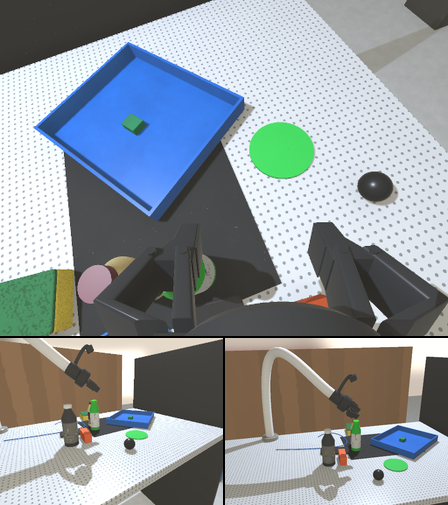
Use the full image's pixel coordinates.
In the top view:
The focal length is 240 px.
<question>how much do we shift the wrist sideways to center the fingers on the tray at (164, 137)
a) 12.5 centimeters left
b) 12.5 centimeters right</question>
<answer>a</answer>
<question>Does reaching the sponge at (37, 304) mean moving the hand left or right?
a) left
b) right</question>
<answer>a</answer>
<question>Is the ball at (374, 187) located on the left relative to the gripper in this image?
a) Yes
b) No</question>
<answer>b</answer>
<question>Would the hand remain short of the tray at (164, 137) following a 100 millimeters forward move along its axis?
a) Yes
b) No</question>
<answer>a</answer>
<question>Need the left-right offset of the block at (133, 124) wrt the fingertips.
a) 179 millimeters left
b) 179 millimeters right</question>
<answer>a</answer>
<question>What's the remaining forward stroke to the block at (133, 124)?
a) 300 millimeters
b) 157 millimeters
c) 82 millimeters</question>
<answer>a</answer>
